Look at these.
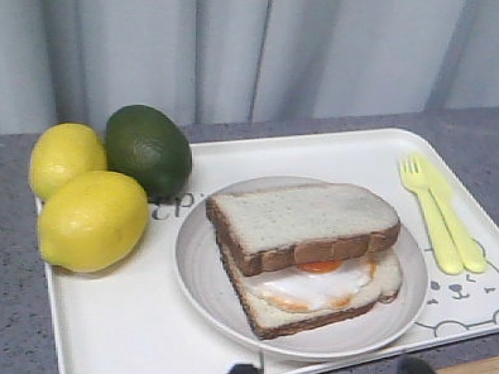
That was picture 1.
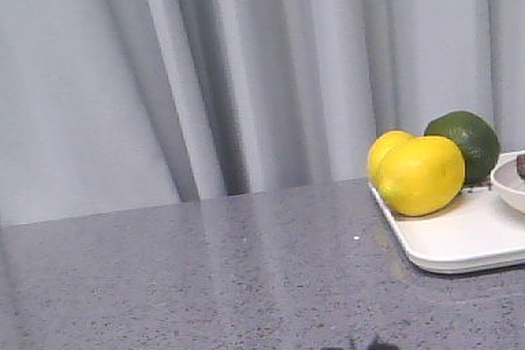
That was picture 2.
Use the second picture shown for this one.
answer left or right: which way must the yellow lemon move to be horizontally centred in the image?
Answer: Left.
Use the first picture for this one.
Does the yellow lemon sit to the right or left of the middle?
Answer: Left.
